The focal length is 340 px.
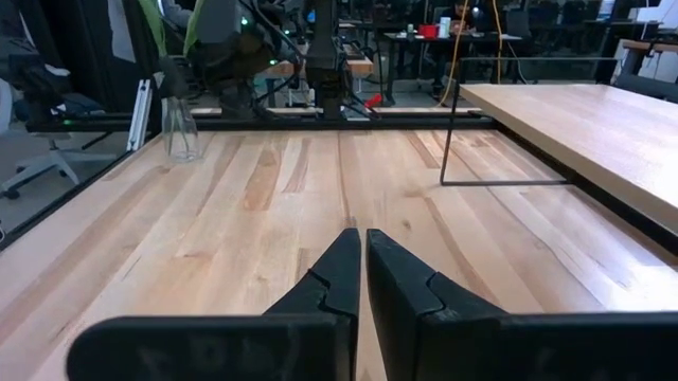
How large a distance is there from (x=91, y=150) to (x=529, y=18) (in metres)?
4.854

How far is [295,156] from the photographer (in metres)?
0.604

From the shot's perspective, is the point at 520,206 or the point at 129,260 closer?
the point at 129,260

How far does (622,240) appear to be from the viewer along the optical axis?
0.386 meters

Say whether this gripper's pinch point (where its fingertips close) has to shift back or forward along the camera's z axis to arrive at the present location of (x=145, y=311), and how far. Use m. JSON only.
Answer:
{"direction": "forward", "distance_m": 0.183}

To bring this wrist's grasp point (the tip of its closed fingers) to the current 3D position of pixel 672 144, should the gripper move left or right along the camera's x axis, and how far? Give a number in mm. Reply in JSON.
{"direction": "right", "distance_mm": 233}

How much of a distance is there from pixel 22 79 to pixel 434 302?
0.887 metres

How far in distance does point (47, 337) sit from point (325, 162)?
0.409 metres

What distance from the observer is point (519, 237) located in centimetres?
39.1

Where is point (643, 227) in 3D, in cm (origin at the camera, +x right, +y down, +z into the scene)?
(37.0, 4.8, 41.0)

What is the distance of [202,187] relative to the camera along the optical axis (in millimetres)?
495

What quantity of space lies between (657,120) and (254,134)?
0.605 metres

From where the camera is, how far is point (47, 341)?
264mm

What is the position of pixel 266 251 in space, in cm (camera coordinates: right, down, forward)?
(-7.6, 6.8, 36.7)

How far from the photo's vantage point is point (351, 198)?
473mm

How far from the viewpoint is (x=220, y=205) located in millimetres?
449

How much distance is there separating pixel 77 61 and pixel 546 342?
421.9cm

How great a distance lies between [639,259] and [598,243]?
0.122 ft

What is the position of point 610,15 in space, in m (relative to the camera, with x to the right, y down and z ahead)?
(2.773, -1.746, 3.446)

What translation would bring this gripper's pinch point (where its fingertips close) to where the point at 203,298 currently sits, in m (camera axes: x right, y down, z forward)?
(-0.130, 0.081, 0.197)

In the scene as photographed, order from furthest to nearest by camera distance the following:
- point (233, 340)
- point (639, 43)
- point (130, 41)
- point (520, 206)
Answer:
1. point (639, 43)
2. point (130, 41)
3. point (520, 206)
4. point (233, 340)

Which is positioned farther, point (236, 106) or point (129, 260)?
point (236, 106)

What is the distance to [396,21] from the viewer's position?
425.6 cm

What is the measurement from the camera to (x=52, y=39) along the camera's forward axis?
3245mm

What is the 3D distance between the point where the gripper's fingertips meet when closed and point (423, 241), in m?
0.291

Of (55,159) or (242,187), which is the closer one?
(242,187)

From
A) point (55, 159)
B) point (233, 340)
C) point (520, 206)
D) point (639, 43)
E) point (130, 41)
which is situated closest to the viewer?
point (233, 340)
